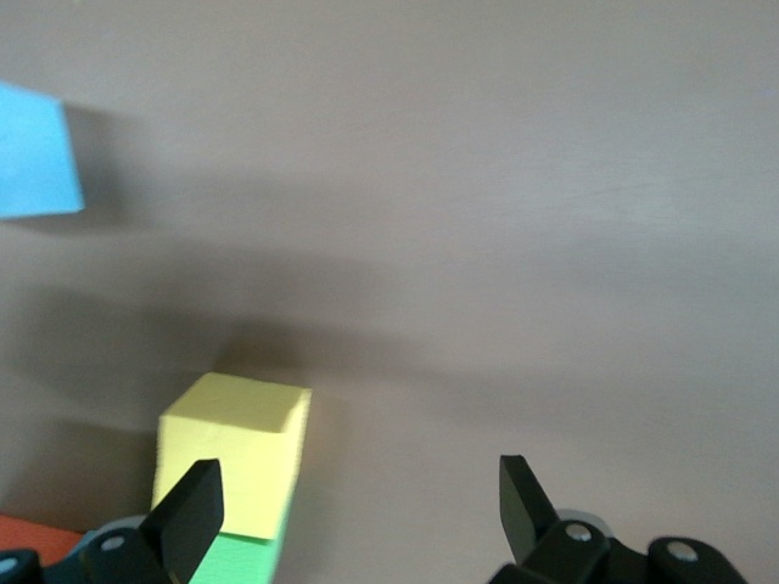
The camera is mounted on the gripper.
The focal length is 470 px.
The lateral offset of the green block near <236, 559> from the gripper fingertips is seven centimetres left.
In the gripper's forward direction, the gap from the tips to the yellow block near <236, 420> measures seven centimetres.
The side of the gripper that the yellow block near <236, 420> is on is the left.
